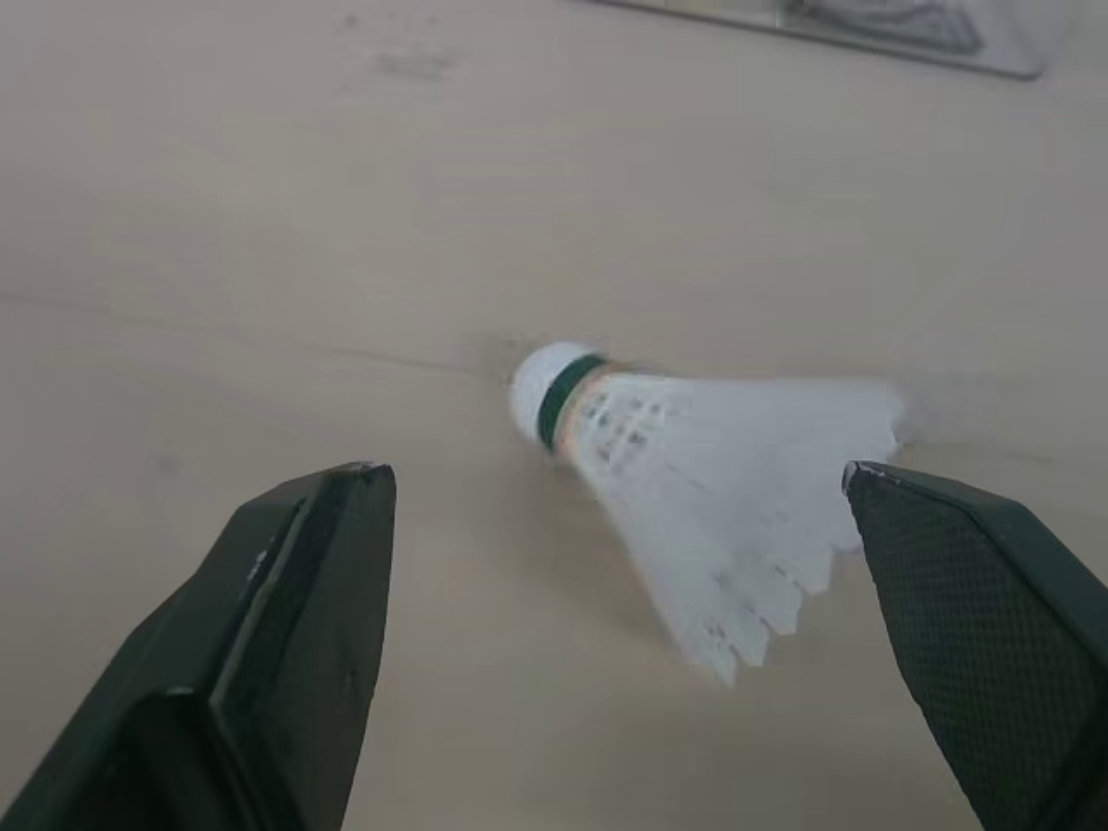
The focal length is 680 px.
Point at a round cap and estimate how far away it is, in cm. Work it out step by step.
Location: (544, 364)
Opposite edges: (518, 426), (569, 341)
Span in the image = √((569 - 518)² + (426 - 341)²) = 99 px
Real span ≈ 2.4 cm
Distance from the camera = focal length × real span / span in the image = 680 × 2.4 / 99 = 16.5 cm
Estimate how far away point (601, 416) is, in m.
0.140
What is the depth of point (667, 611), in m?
0.126
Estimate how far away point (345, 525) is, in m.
0.076
